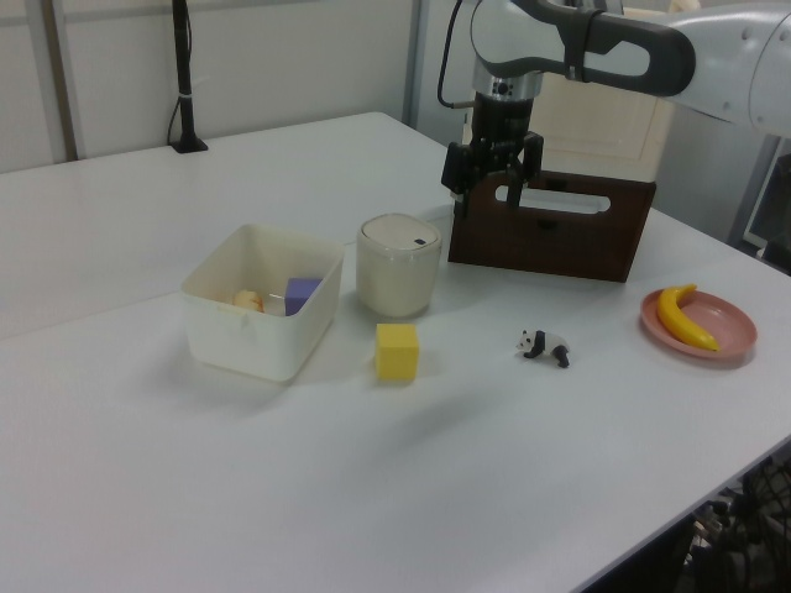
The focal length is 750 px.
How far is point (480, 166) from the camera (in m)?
0.994
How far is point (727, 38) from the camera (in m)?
0.647
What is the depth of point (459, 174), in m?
0.976
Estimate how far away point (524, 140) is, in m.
1.007
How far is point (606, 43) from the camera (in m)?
0.697
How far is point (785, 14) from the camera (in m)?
0.631
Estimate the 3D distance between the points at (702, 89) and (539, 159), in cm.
37.3
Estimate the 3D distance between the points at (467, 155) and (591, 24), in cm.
29.6
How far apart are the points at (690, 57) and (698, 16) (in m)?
0.040
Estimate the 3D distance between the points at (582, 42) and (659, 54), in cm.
7.8
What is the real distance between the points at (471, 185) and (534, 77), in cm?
16.0
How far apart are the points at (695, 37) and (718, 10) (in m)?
0.038
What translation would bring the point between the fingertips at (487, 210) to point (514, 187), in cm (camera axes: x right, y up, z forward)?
3.9, 3.3, 0.4
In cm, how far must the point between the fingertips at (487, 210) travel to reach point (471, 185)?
6.7
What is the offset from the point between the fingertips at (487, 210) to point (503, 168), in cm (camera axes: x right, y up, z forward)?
1.7, 5.2, -3.9
